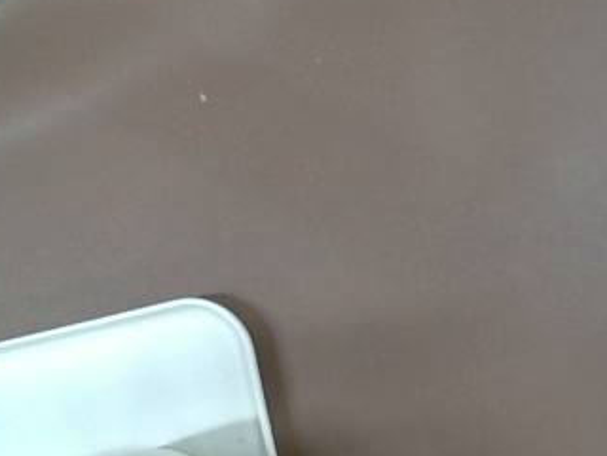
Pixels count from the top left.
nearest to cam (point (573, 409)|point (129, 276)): point (573, 409)
